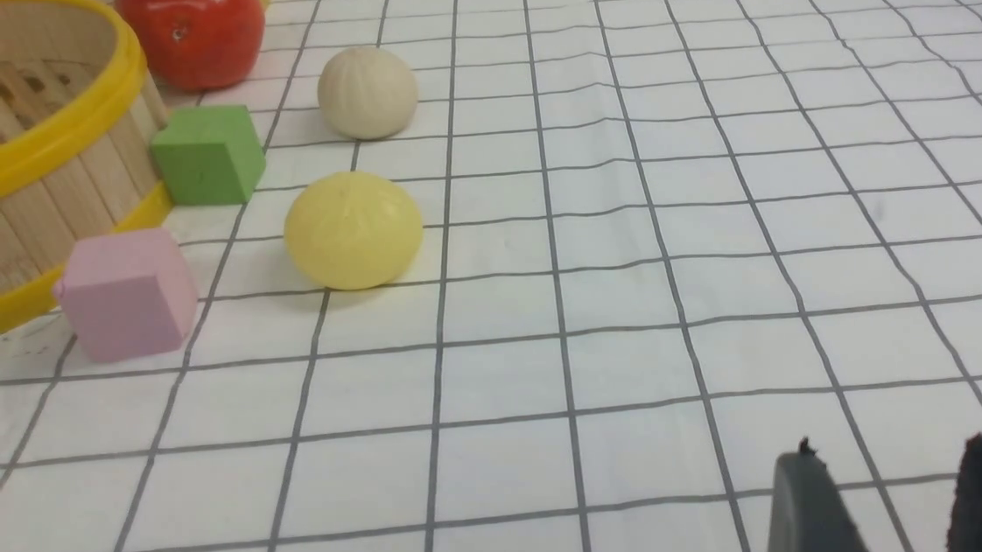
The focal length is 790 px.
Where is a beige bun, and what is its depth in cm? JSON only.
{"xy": [368, 92], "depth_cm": 41.1}
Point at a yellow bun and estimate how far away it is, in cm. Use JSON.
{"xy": [354, 231], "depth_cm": 31.6}
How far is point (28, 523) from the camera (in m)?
0.259
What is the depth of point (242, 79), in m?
0.481
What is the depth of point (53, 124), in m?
0.314
